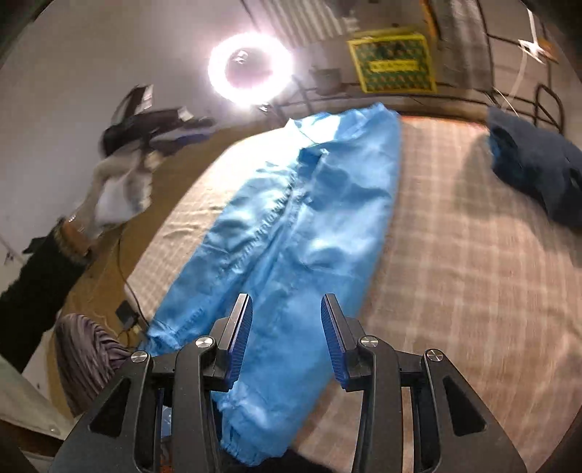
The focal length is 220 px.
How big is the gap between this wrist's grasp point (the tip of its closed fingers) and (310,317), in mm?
126

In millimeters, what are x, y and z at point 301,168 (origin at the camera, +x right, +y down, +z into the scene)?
(28, -135, 401)

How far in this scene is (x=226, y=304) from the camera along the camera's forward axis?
30.4 centimetres

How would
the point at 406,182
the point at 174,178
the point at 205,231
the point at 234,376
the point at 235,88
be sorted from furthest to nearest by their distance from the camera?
1. the point at 174,178
2. the point at 235,88
3. the point at 205,231
4. the point at 406,182
5. the point at 234,376

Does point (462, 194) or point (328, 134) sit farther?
point (328, 134)

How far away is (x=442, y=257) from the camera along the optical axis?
0.223 metres

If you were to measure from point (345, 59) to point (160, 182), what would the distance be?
1.908 metres

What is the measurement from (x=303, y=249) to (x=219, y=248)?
0.539 feet

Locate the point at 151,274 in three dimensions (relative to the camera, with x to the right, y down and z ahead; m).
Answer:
(-0.332, 0.082, 0.476)

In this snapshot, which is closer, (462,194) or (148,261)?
(462,194)

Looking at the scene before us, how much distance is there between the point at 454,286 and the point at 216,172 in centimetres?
64.7

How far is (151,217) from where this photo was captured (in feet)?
5.025

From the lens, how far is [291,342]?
9.22 inches

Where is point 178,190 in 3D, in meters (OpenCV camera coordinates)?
(-0.846, -0.393, 1.568)

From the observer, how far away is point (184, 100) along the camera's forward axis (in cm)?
188.3

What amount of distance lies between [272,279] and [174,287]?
208 mm

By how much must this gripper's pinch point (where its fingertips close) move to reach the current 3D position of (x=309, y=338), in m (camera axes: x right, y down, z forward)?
(0.023, 0.070, 0.098)

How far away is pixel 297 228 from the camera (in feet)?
1.071

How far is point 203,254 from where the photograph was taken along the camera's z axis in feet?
1.285

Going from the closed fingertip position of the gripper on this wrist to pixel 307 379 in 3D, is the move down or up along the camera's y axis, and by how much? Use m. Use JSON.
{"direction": "down", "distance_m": 0.104}

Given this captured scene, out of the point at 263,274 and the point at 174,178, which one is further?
the point at 174,178

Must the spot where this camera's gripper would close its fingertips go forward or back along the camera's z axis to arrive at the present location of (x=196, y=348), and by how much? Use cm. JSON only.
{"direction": "back", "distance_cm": 5.6}

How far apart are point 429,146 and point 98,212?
556 mm

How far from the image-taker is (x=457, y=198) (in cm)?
25.3

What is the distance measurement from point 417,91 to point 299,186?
0.772 m

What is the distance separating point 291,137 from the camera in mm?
569

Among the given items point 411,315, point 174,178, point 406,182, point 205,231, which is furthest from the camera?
point 174,178
